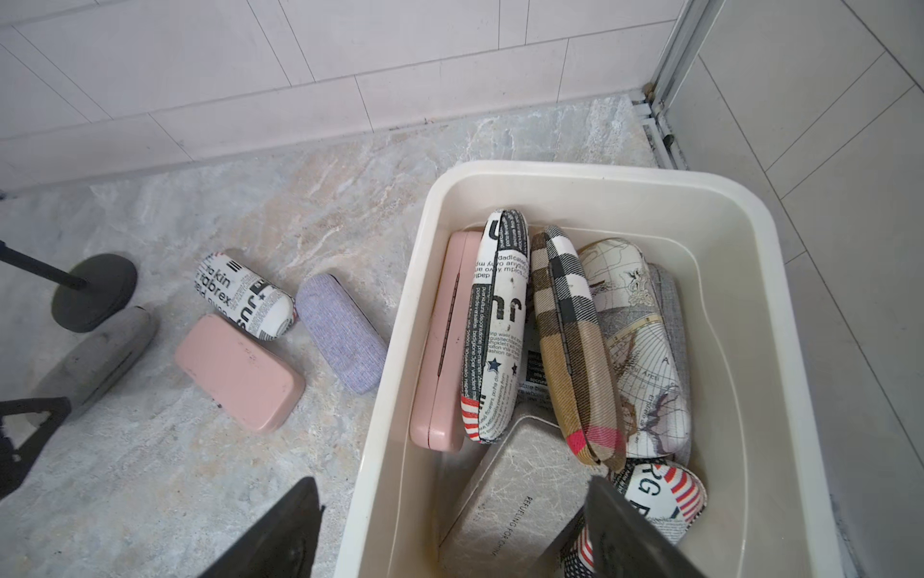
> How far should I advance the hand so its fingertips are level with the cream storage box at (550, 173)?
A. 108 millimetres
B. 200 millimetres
B.
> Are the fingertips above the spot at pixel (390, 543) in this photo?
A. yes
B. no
A.
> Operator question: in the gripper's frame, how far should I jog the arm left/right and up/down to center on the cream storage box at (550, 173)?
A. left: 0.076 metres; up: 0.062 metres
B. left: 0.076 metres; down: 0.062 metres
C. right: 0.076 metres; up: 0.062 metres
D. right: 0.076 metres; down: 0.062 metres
C.
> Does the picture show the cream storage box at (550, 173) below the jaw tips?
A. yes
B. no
B.
